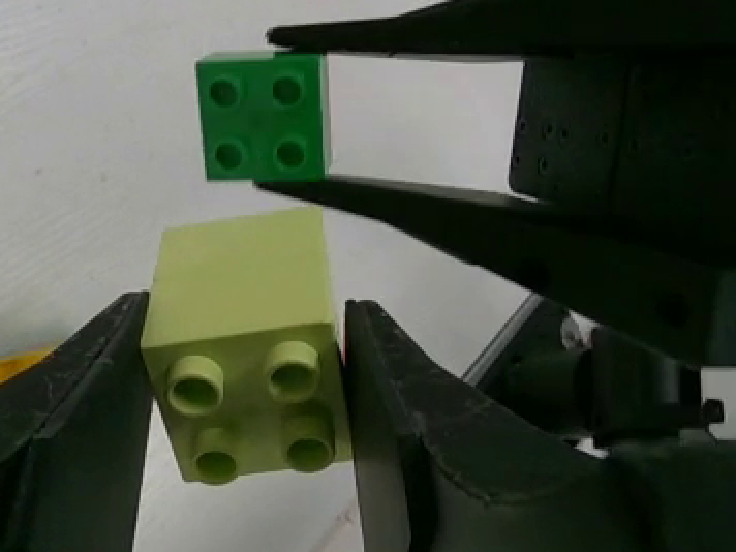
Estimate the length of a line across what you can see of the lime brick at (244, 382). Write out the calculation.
Real size ≈ 4.8 cm
Edge pixels: (223, 220), (257, 472)
Apparent size = √((257 - 223)² + (472 - 220)²) = 254 px
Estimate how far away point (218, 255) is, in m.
0.151
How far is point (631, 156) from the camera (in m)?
0.192
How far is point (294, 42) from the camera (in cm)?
21.2
